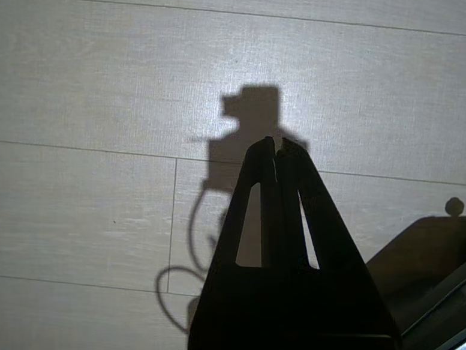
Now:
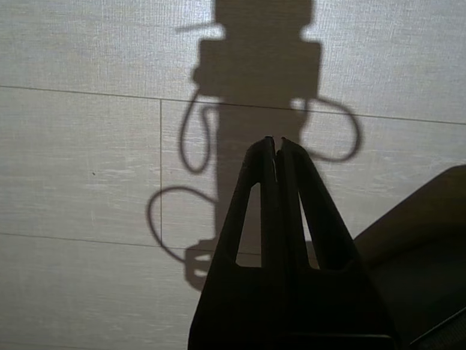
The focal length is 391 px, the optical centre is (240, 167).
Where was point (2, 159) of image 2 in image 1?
[37, 208]
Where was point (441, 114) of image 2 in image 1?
[405, 173]
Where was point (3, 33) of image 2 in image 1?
[58, 105]
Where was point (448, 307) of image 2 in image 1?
[416, 314]
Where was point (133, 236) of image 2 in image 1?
[142, 281]
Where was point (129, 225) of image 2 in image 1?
[140, 270]
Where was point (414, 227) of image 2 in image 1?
[394, 275]
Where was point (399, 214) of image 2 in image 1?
[379, 261]
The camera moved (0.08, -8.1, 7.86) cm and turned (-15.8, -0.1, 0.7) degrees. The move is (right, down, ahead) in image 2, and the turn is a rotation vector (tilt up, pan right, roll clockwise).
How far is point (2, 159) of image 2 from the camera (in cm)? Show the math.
Match in image 1: (37, 208)
Lens distortion: small
Corrected for the turn = (37, 208) rotated by (15.8, 0.1, -0.7) degrees = (36, 102)
Disparity in y = 102 − 159 = -57 px
Pixels from centre = 102 − 167 = -65 px
Depth = (focal length × move down − pixels from centre × move ahead) / disparity = (391 × (-8.1) − (-65) × 7.86) / (-57) = (-3167.1 − (-510.9)) / (-57) = -2656.2 / (-57) = 46.6 cm
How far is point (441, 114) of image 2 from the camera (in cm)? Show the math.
Match in image 1: (405, 173)
Lens distortion: small
Corrected for the turn = (405, 173) rotated by (15.8, 0.1, -0.7) degrees = (411, 61)
Disparity in y = 61 − 114 = -53 px
Pixels from centre = 61 − 167 = -106 px
Depth = (focal length × move down − pixels from centre × move ahead) / disparity = (391 × (-8.1) − (-106) × 7.86) / (-53) = (-3167.1 − (-833.16)) / (-53) = -2333.94 / (-53) = 44.0 cm
